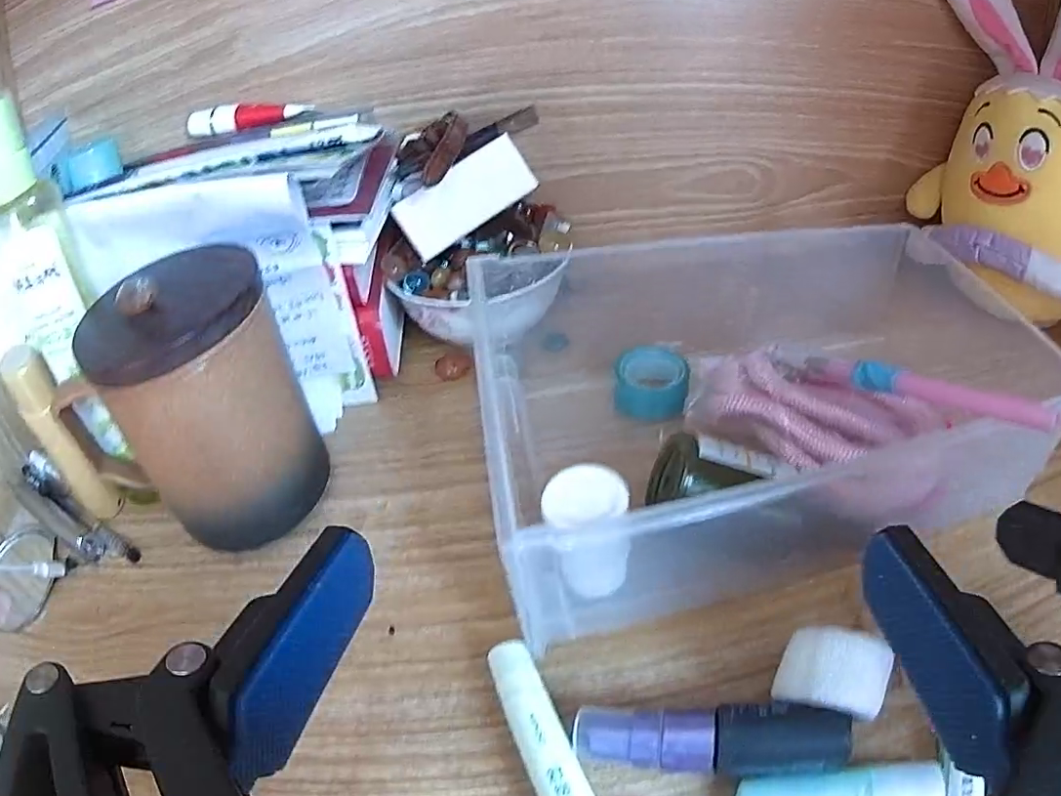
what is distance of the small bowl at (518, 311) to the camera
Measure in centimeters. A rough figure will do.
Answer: 30 cm.
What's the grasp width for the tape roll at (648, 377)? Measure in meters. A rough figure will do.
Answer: 0.04 m.
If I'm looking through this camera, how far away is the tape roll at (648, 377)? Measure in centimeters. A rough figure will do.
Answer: 31 cm.
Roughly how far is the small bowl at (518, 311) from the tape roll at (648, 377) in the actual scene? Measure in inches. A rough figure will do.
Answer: 3 in.
